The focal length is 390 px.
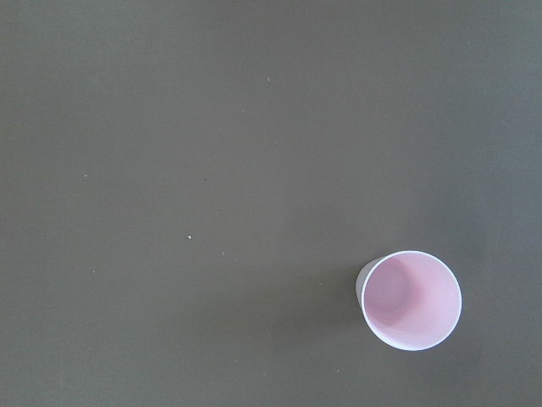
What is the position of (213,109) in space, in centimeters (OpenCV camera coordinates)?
(-6.0, -9.9, 40.7)

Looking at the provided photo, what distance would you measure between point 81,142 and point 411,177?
339 millimetres

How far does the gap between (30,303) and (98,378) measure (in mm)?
102

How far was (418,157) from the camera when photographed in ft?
1.305

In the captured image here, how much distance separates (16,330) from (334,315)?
31.8cm

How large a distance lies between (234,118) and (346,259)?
184 mm

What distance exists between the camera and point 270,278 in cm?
39.1

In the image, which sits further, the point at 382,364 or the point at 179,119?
the point at 179,119

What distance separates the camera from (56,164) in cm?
40.7

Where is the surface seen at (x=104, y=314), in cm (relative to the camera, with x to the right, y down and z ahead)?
(-16.6, 10.8, 39.2)

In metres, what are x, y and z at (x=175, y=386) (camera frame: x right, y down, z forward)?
(-0.093, 0.176, 0.384)

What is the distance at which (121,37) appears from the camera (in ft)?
1.368

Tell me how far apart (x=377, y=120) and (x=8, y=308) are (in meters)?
0.419

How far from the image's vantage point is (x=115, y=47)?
1.366ft

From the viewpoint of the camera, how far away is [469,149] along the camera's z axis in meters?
0.397

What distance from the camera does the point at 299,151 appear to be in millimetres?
401

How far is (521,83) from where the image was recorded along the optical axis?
402mm

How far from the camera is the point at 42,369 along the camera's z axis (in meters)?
0.389

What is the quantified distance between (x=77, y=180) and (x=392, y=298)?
33.9cm
